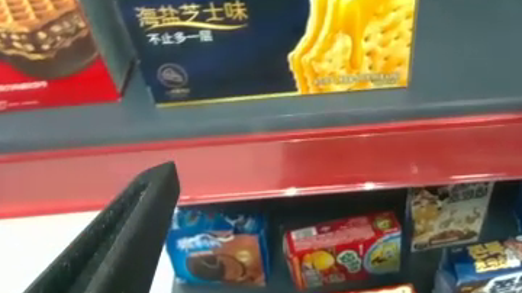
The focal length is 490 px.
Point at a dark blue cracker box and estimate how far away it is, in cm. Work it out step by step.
Pixel: (268, 16)
Edges: (125, 23), (412, 23)
Apparent size = 412 - 125 = 287 px
Real size ≈ 15.6 cm
Distance = focal length * real size / apparent size = 490 * 15.6 / 287 = 26.6 cm
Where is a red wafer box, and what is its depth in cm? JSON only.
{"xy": [5, 16], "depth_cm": 26.3}
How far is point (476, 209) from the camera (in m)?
0.680
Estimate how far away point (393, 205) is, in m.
0.672
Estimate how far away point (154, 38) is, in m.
0.265
